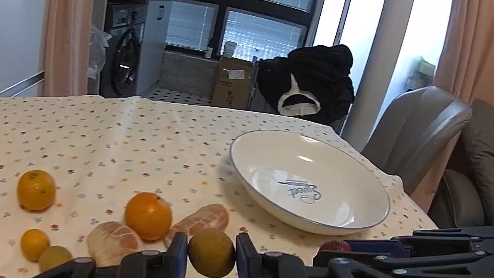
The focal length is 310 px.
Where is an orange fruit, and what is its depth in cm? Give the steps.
Location: (148, 214)
Endpoints: (131, 199), (166, 232)
Span in the image = √((166 - 131)² + (232 - 199)²) = 48 px
Real span ≈ 4.1 cm
Depth = focal length × real span / span in the image = 310 × 4.1 / 48 = 26.5 cm
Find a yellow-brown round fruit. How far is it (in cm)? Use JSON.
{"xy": [210, 246], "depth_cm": 13.3}
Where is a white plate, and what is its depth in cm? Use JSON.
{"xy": [310, 184], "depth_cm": 39.5}
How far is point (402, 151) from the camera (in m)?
1.081
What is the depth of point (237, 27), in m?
2.673
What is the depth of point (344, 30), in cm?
174.0
